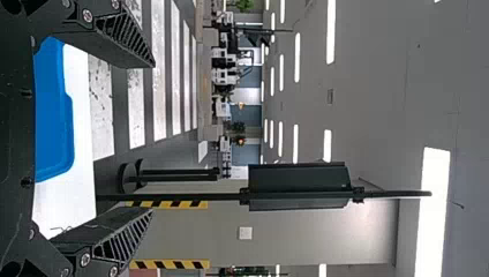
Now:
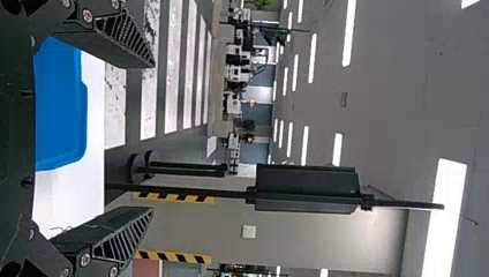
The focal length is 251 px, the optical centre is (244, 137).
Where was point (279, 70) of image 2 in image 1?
[266, 71]
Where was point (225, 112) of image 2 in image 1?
[214, 116]
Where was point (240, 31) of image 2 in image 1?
[224, 34]
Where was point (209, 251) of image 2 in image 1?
[207, 256]
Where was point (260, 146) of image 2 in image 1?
[251, 147]
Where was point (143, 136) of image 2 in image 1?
[133, 145]
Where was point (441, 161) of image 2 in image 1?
[426, 149]
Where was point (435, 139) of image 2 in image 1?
[419, 129]
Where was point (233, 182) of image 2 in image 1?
[226, 185]
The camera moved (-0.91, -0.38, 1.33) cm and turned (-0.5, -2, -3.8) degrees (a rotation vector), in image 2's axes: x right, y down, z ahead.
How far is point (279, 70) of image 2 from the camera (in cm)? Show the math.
Same point in image 1: (266, 71)
Lens distortion: small
With the camera's turn undone = (266, 71) rotated by (0.5, 2, 3.8) degrees = (279, 70)
Disparity in x = 279 − 279 = 0 px, too small to triangulate
Depth by eye ≈ 1041.8 cm
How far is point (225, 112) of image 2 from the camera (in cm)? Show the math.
Same point in image 1: (214, 116)
Lens distortion: small
With the camera's turn undone = (214, 116) rotated by (0.5, 2, 3.8) degrees = (224, 112)
Disparity in x = 224 − 225 = -1 px, too small to triangulate
Depth by eye ≈ 962.2 cm
